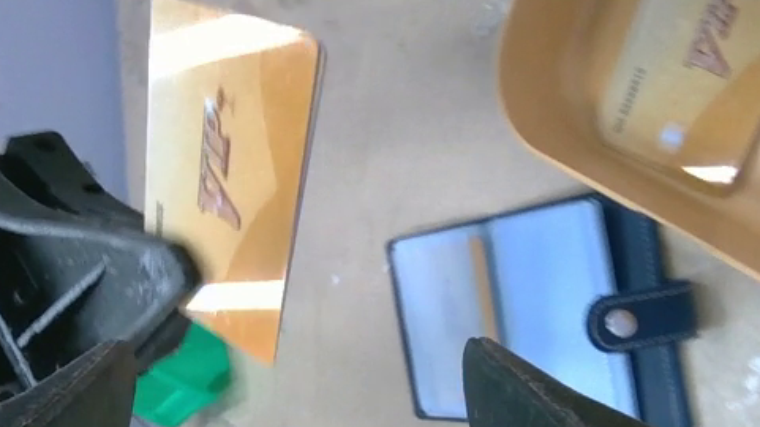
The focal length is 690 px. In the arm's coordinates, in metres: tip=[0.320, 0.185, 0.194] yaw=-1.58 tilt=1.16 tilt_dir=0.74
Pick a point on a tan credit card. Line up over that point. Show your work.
Tan credit card: pixel (234, 62)
Spot straight below the gripper: (729, 276)
Error right in the picture ≈ -0.025 m
Error up in the picture ≈ 0.063 m
Picture right, in the arm's axes = (cos(yaw), sin(yaw)) = (cos(-1.58), sin(-1.58)) = (-0.009, -1.000)
Picture up, in the arm's axes = (-sin(yaw), cos(yaw)) = (1.000, -0.009)
Move = error right * picture right + error up * picture up = -0.025 * (-0.009, -1.000) + 0.063 * (1.000, -0.009) = (0.063, 0.024) m
Target = tip + move = (0.320, 0.185) + (0.063, 0.024) = (0.383, 0.209) m
Distance to move = sqrt(0.063^2 + 0.024^2) = 0.067 m
Lined up already (within 0.02 m)? 0.067 >= 0.02, so no
